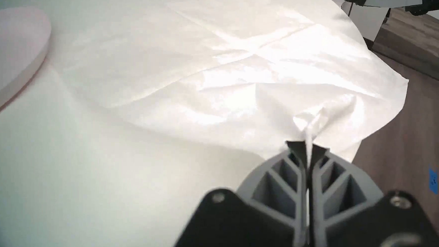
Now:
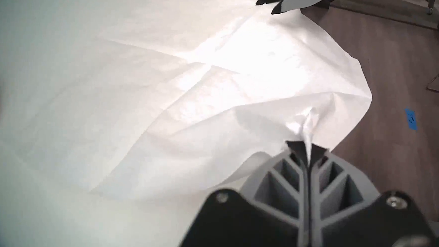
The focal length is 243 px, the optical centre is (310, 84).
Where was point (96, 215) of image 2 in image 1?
[147, 199]
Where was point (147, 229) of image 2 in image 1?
hidden
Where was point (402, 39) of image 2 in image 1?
[437, 97]
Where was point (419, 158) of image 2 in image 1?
[434, 224]
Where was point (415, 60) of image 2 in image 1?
out of view
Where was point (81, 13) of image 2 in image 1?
out of view
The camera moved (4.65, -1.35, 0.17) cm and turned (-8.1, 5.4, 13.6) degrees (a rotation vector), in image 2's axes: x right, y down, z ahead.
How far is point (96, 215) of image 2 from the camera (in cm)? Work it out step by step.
In image 1: (147, 199)
Lens distortion: too large to triangulate
Depth ≈ 12.8 cm
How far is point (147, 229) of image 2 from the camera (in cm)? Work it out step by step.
In image 1: hidden, so can't triangulate
Depth ≈ 13.1 cm
